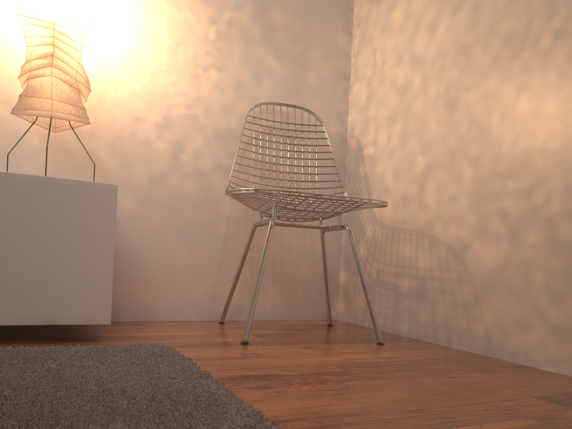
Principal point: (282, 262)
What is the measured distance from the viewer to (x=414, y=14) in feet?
6.08

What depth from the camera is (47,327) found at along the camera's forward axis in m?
1.59

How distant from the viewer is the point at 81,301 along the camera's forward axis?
133cm

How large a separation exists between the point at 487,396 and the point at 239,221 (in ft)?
4.11

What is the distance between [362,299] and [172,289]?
781 mm

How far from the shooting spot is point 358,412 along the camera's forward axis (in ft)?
2.78

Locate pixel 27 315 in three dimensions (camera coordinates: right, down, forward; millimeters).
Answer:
(-662, 139, 1278)

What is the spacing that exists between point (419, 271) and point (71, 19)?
1.39 meters

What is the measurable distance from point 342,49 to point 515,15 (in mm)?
893

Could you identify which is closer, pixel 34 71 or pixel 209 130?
pixel 34 71

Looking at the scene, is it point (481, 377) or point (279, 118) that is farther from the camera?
point (279, 118)

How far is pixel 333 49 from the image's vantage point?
219cm

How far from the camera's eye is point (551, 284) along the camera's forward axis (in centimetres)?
131

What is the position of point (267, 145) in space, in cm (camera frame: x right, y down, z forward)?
(-6, -46, 196)

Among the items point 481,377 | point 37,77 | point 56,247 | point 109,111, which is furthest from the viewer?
point 109,111

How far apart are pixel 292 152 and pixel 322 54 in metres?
0.46

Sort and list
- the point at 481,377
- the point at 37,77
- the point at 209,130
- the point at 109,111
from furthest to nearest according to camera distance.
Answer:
1. the point at 209,130
2. the point at 109,111
3. the point at 37,77
4. the point at 481,377

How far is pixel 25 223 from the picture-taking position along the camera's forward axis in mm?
1271

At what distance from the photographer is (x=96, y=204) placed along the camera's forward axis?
4.41 feet

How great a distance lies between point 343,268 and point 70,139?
47.8 inches

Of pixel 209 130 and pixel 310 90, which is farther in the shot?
pixel 310 90

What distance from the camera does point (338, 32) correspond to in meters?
2.20

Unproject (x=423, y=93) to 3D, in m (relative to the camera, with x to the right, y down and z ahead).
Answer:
(0.51, -0.61, 1.79)
